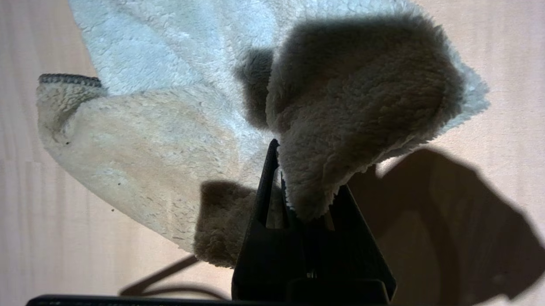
[request] I need the depth offset of pixel [93, 190] relative to pixel [507, 73], please. [m] Number only.
[reply] 0.026
[request] Can you tell how far pixel [485, 186] is from the camera (m)? Number only.
[reply] 0.148
[request] I want to know how far pixel [164, 140] is from the camera. [m] Number only.
[reply] 0.153
